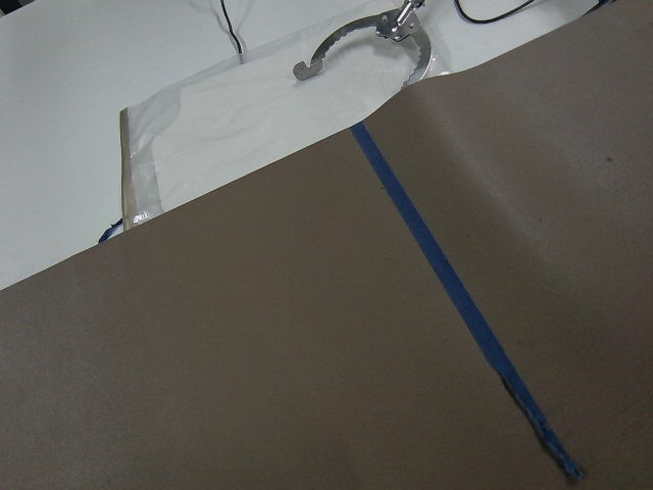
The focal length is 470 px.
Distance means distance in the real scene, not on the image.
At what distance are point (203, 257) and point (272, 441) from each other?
0.133 meters

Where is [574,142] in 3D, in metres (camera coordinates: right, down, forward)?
(0.156, -0.066, 0.299)

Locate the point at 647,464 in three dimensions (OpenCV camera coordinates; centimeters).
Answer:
(14.3, 9.7, 21.0)

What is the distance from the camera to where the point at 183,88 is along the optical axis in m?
0.586

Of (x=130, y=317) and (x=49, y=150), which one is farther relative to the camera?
(x=49, y=150)

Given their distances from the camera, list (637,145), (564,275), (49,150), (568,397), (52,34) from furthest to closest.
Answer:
(52,34) > (49,150) > (637,145) > (564,275) > (568,397)

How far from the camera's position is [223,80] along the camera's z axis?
57.6 cm

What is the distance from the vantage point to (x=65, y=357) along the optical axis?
0.315 meters

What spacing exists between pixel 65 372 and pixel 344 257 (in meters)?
0.197

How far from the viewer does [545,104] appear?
318 mm

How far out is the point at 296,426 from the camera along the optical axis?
25.8 centimetres

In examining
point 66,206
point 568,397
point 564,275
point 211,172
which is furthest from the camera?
point 66,206

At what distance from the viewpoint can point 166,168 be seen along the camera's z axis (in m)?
0.515

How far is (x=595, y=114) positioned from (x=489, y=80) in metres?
0.075

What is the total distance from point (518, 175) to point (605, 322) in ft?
0.335

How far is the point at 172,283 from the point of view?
0.324m

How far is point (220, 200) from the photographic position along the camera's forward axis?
1.144ft

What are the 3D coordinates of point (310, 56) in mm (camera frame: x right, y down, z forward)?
(-19, -225, 558)

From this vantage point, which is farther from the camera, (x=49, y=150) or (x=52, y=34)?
(x=52, y=34)

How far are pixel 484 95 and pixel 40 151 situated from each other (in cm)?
54.4

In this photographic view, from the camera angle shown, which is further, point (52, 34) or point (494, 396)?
point (52, 34)

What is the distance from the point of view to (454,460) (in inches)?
9.05

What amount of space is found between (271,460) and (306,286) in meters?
0.101
